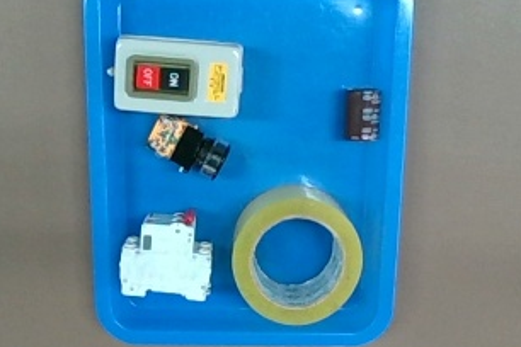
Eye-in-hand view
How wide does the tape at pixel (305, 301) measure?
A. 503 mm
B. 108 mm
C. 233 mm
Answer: B
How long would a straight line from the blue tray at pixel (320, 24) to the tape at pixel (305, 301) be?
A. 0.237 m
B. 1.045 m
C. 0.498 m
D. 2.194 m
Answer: A
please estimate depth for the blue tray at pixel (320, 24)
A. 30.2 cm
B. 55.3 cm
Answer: B
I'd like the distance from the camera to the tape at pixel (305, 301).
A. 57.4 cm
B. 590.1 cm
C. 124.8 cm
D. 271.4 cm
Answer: A
